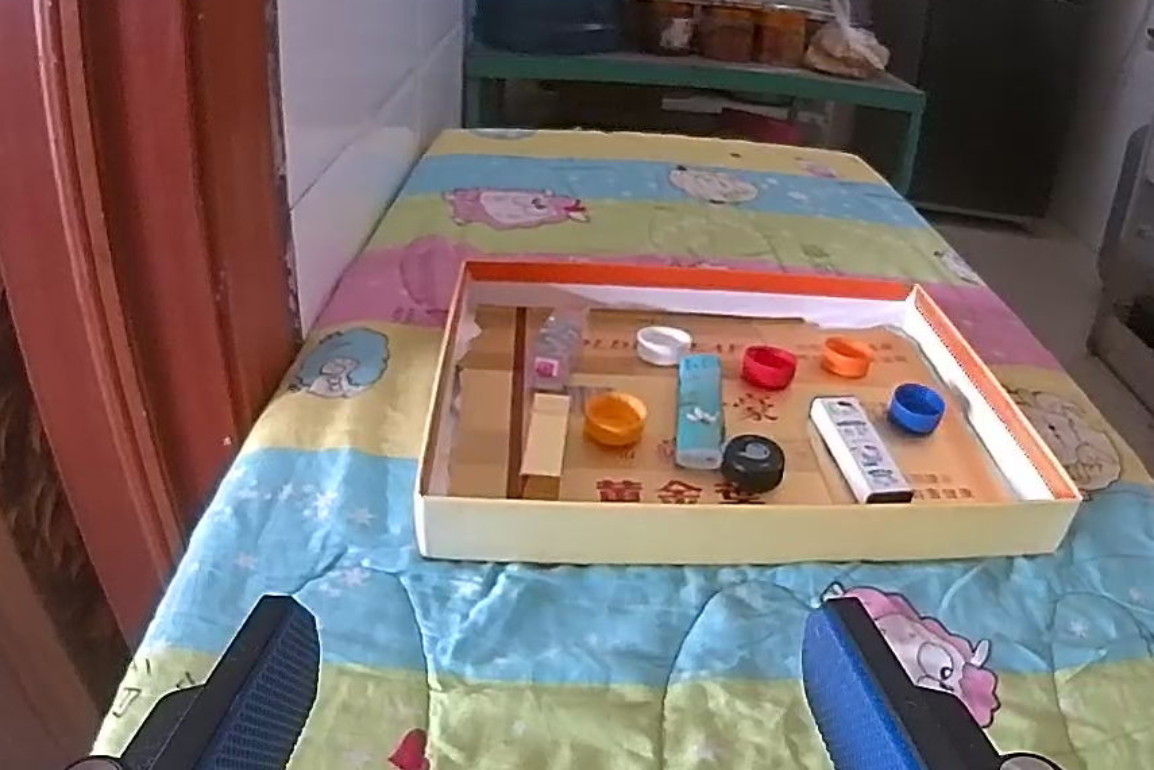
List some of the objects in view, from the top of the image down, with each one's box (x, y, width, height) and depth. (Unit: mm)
shallow cardboard box: [414, 259, 668, 306]; 327 mm
white plastic ring: [636, 326, 58, 40]; 488 mm
orange plastic ring: [821, 338, 54, 40]; 471 mm
red plastic ring: [741, 346, 57, 44]; 449 mm
blue plastic ring: [888, 384, 58, 52]; 441 mm
orange plastic ring: [583, 392, 65, 58]; 416 mm
wooden block: [521, 392, 51, 108]; 390 mm
white remote control: [811, 396, 103, 108]; 395 mm
black round cap: [721, 434, 65, 60]; 384 mm

